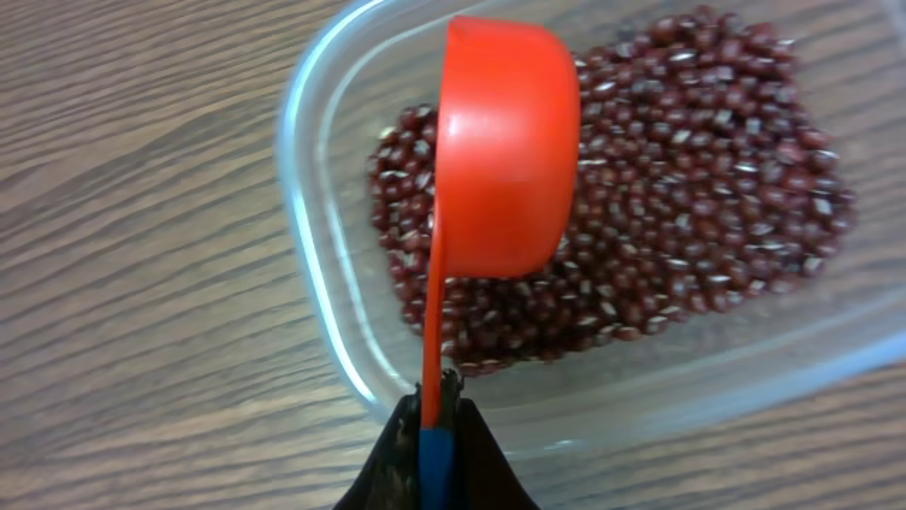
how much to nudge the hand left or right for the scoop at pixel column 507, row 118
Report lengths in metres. 0.012 to the right
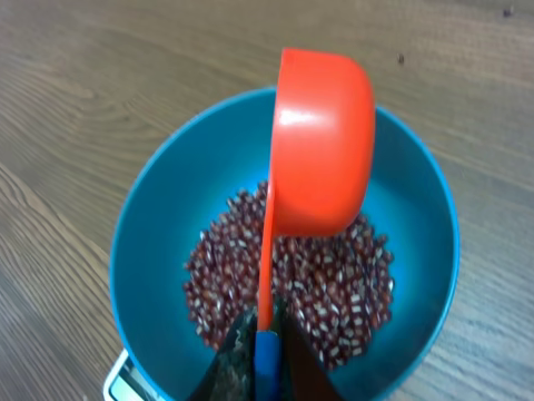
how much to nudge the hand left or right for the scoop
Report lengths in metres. 0.013 to the right
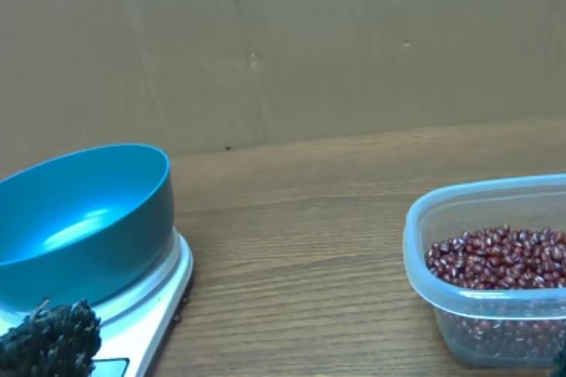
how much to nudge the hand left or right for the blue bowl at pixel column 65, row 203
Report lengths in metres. 0.241 to the left
